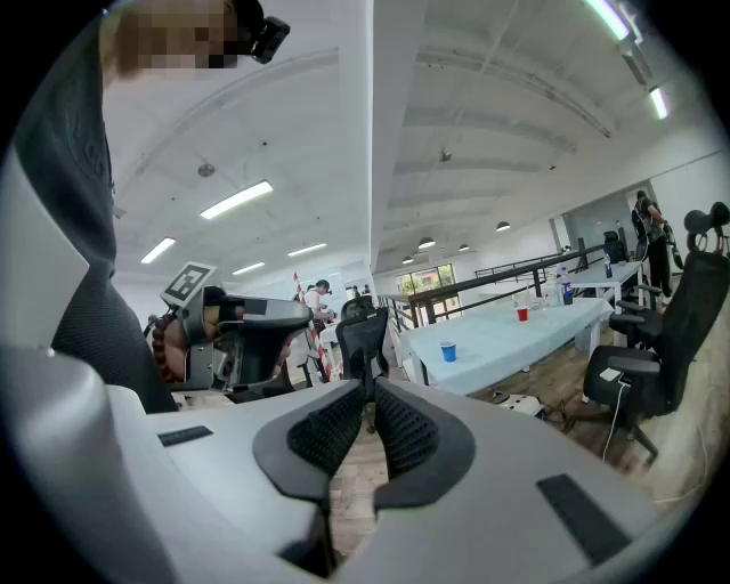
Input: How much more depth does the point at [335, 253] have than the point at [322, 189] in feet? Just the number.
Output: 9.5
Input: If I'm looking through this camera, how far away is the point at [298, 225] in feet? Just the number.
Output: 16.0
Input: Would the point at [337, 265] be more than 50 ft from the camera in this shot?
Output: nope
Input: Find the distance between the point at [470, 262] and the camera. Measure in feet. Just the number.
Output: 24.6
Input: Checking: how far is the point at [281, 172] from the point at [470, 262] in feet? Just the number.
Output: 26.6
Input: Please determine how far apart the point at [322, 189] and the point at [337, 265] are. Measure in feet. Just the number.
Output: 10.3
